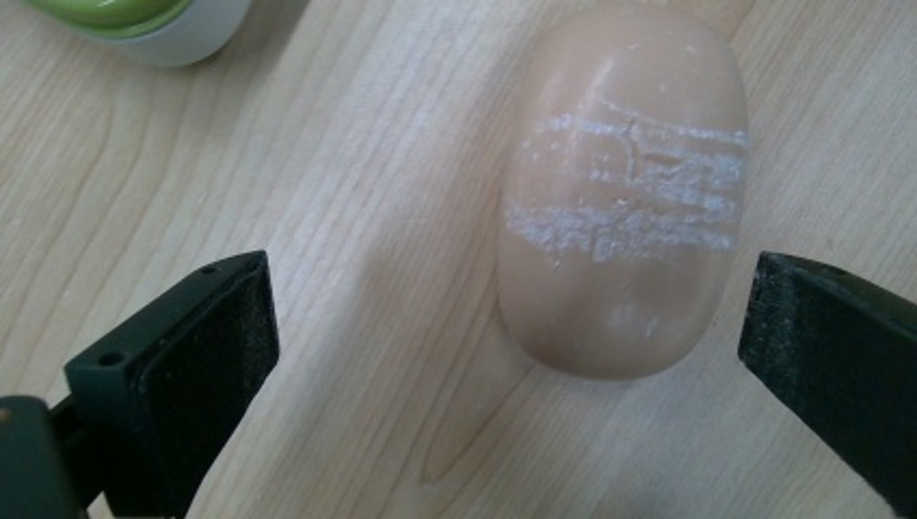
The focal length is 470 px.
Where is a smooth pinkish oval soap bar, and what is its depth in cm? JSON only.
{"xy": [626, 171], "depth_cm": 10.3}
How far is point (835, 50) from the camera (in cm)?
12.5
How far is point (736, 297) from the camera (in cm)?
13.1
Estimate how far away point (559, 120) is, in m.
0.10
